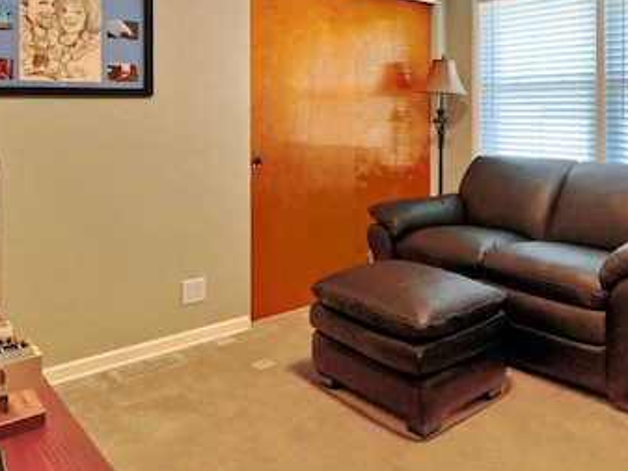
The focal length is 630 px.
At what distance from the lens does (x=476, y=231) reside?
3403 millimetres

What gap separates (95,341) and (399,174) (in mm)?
2149

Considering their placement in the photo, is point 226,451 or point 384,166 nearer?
point 226,451

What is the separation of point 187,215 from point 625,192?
7.47 ft

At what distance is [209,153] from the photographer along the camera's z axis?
3458 millimetres

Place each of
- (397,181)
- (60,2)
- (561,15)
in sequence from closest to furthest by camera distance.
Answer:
(60,2) → (561,15) → (397,181)

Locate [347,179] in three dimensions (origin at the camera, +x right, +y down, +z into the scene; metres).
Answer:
(0.23, -0.37, 4.09)

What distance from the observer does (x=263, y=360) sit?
325 centimetres

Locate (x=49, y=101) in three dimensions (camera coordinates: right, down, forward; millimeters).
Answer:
(-1151, -609, 3003)

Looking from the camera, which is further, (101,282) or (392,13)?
(392,13)

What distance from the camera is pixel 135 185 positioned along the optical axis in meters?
3.26

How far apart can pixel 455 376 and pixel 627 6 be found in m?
2.38

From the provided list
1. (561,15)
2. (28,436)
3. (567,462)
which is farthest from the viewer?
(561,15)

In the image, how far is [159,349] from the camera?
3437 mm

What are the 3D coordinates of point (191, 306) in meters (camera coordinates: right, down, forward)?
(-0.62, 0.36, 3.52)

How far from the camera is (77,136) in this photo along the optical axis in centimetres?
308

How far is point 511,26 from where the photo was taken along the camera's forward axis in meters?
3.96

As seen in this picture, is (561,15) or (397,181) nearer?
(561,15)

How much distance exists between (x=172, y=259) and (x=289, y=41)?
1.40m

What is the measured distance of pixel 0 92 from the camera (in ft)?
9.45

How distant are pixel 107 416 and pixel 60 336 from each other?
0.57 m

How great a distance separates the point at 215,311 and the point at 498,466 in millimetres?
1888

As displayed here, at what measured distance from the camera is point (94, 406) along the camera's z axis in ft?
9.47
